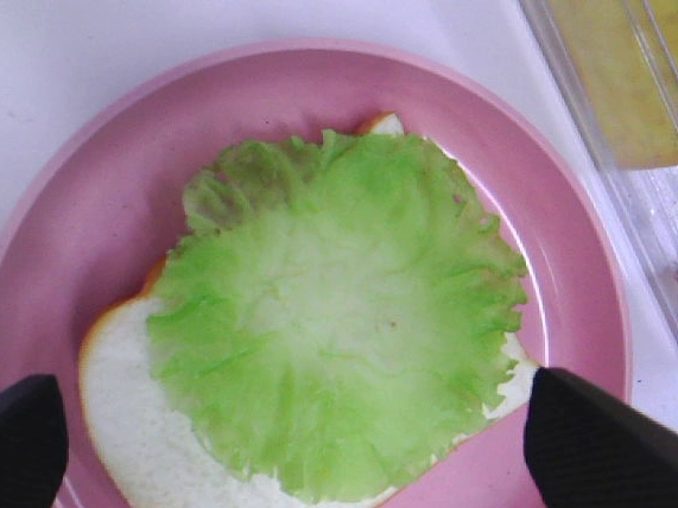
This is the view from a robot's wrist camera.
How far must I translate sideways so my jaws align with the pink plate @ x=99, y=216?
=> 5.9 centimetres to the left.
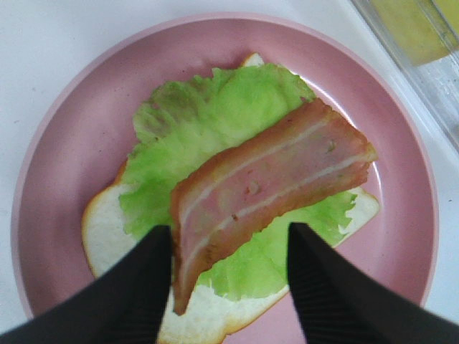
How far must I translate sideways so my jaws align with the ham slice @ x=311, y=157?
=> 4.2 centimetres to the right.
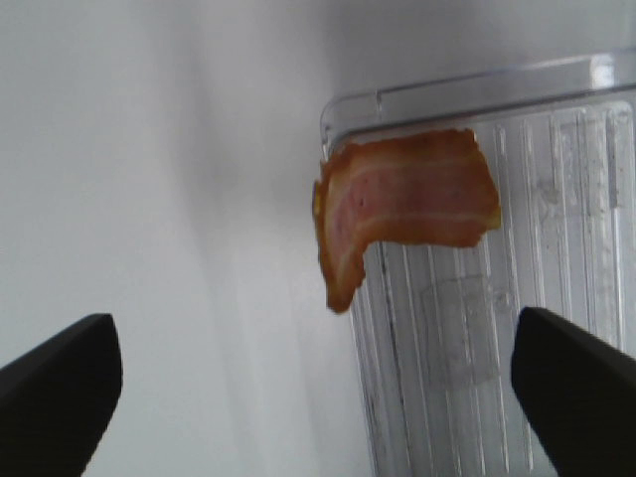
How far must I translate sideways so my jaws align with the ham slice @ x=420, y=188?
=> 4.7 centimetres to the right.
